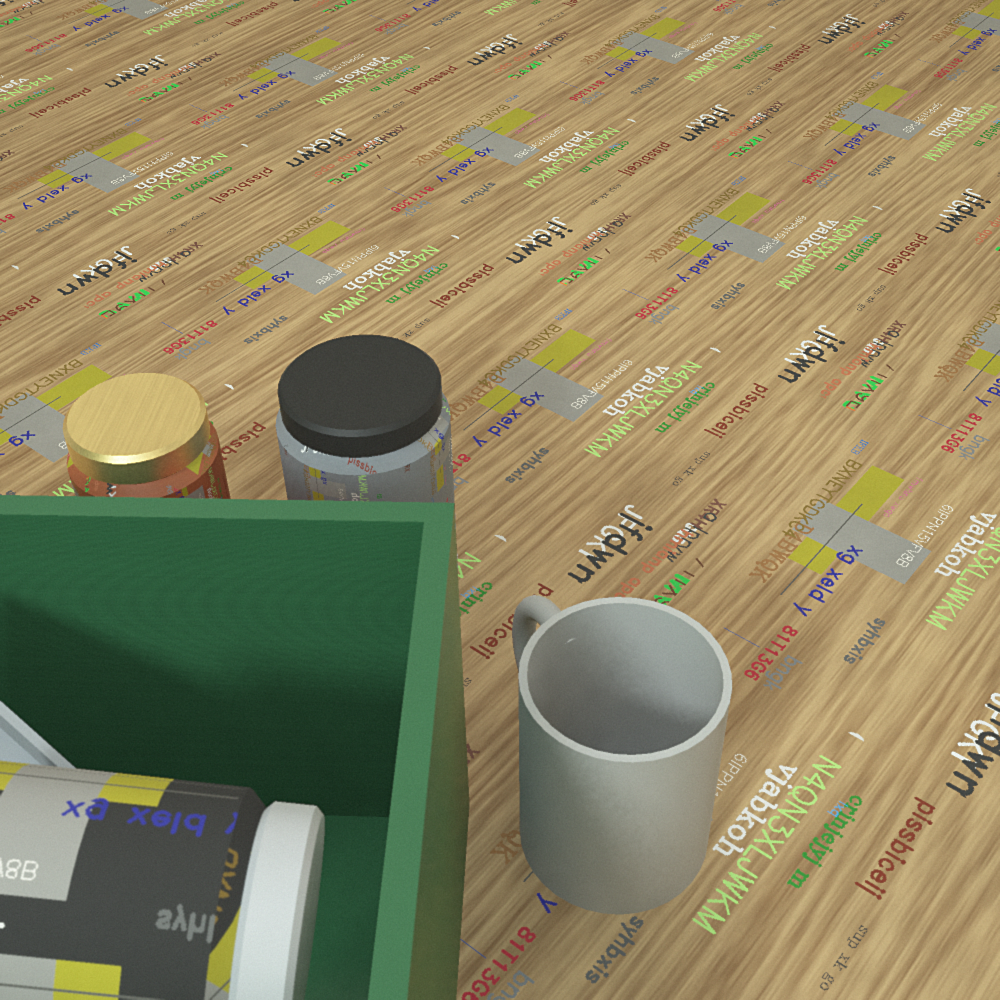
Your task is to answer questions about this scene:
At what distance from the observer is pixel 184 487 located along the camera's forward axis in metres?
0.551

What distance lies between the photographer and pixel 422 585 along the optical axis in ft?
1.396

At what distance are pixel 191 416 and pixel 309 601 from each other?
11.8cm

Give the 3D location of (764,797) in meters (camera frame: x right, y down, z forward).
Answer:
(0.109, 0.123, 0.569)

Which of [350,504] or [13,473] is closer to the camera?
[350,504]

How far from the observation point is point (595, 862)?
1.669ft

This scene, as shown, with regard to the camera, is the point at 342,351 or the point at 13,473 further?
the point at 13,473

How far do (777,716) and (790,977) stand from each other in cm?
12.2

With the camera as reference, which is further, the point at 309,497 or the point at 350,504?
the point at 309,497

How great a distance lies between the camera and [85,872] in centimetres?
32.7

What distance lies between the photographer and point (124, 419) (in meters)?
0.551

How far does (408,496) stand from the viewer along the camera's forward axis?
0.583m

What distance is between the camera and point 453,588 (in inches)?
17.92

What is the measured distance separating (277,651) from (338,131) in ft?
1.940

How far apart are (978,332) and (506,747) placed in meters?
0.403

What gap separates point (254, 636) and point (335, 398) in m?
0.124

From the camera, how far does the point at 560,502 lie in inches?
27.60

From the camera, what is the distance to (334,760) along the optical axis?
0.536 m

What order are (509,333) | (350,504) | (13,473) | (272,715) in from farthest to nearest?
(509,333), (13,473), (272,715), (350,504)

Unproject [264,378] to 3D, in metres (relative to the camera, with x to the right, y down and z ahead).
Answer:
(-0.133, -0.069, 0.780)

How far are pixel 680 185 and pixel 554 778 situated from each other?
1.799 feet

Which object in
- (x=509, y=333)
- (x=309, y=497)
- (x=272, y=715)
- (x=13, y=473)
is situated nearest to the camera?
(x=272, y=715)

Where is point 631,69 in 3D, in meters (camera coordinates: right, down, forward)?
(0.101, -0.329, 1.055)
